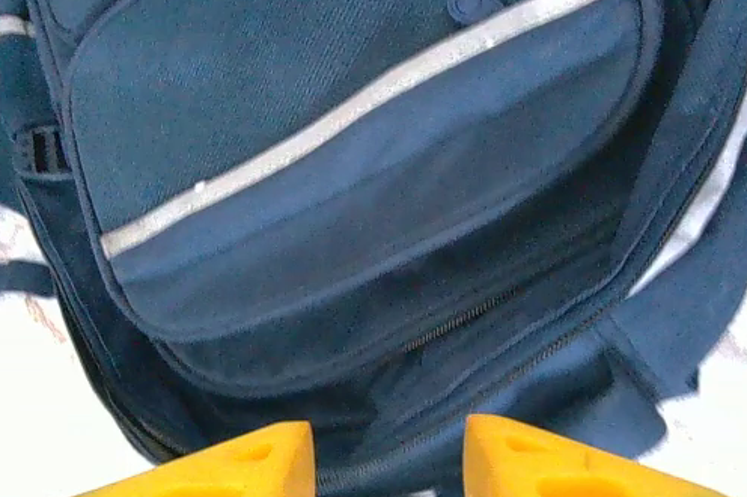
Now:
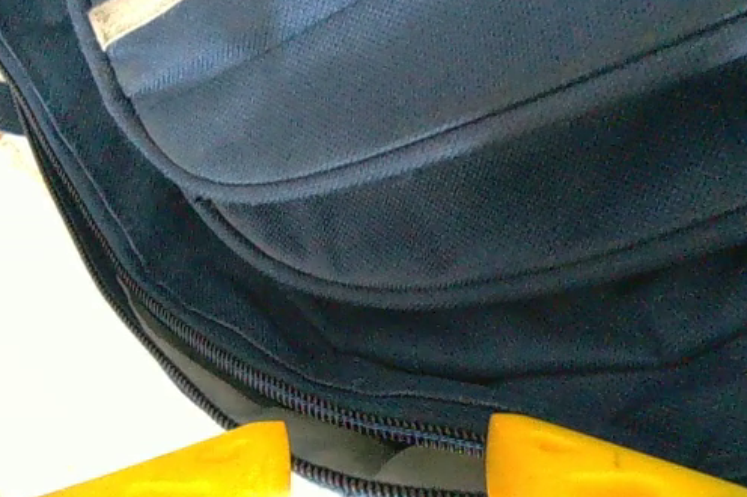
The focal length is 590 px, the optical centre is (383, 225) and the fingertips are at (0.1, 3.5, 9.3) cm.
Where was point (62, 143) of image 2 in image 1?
[79, 306]
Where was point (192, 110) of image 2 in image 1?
[156, 292]
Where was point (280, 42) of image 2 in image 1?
[210, 255]
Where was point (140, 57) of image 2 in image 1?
[128, 263]
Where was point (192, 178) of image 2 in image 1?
[154, 329]
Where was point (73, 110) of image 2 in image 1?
[90, 285]
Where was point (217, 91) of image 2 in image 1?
[171, 281]
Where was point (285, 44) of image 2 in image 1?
[212, 255]
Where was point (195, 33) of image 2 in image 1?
[160, 251]
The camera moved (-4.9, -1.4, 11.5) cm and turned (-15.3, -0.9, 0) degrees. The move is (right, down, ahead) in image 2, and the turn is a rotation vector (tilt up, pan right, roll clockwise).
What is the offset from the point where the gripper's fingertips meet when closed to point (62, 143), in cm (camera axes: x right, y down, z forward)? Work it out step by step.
In image 1: (79, 306)
Lens distortion: small, but the shift is too small to rely on once the turn is undone
Depth by eye ≈ 16.0 cm
Right of the camera = (x - centre x) · depth / focal length = (62 - 383) · 16.0 / 590 = -8.7 cm
Down from the camera = (y - centre y) · depth / focal length = (143 - 225) · 16.0 / 590 = -2.2 cm
From the fingertips = (right, down, depth) - fingertips = (-8.7, -2.2, 16.0) - (0.1, 3.5, 9.3) = (-8.8, -5.7, 6.7) cm
Would the fingertips close on that exact spot? no
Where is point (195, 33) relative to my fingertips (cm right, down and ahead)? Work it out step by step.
In image 1: (160, 251)
Lens distortion: small
Without the rotation = (160, 251) rotated by (15.3, 0.9, 0) degrees = (165, 92)
Disparity in y = 92 - 33 = 59 px
Pixels from centre = 92 - 225 = -133 px
Depth = (focal length · move down - pixels from centre · move ahead) / disparity = (590 · (-1.4) - (-133) · 11.5) / 59 = (-826 - (-1529.5)) / 59 = 703.5 / 59 = 11.9 cm
Right of the camera = (x - centre x) · depth / focal length = (195 - 383) · 11.9 / 590 = -3.8 cm
Down from the camera = (y - centre y) · depth / focal length = (33 - 225) · 11.9 / 590 = -3.9 cm
From the fingertips = (right, down, depth) - fingertips = (-3.8, -3.9, 11.9) - (0.1, 3.5, 9.3) = (-3.9, -7.4, 2.6) cm
Would the fingertips close on that exact spot? no
